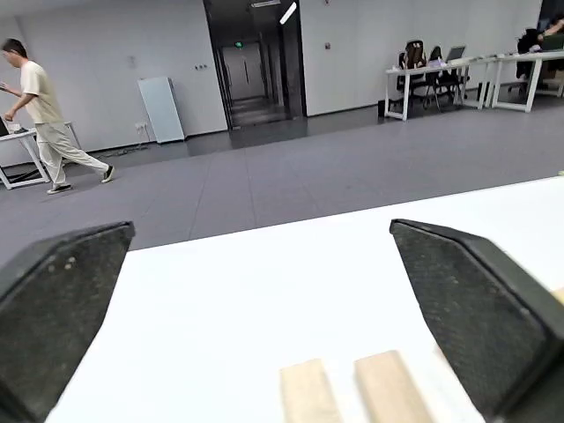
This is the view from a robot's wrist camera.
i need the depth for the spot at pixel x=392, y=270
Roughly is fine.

13 in.

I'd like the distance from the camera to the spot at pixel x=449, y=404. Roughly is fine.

8 in.

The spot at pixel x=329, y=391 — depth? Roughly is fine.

8 in.

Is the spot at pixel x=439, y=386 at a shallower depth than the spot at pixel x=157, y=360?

Yes.

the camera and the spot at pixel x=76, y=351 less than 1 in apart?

No.

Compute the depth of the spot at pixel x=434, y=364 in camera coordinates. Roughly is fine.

9 in.

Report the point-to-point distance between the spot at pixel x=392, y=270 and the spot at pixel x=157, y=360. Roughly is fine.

11 in.

